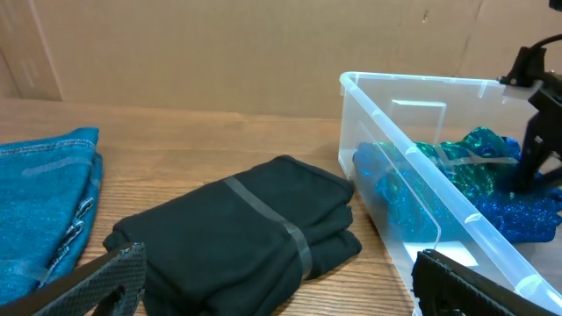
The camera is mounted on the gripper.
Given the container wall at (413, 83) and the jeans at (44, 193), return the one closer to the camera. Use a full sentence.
Checking the container wall at (413, 83) against the jeans at (44, 193), the one with less depth is the jeans.
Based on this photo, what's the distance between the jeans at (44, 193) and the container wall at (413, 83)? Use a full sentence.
The container wall at (413, 83) lies at a distance from the jeans at (44, 193) of about 491 mm.
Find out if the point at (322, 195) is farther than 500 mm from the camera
no
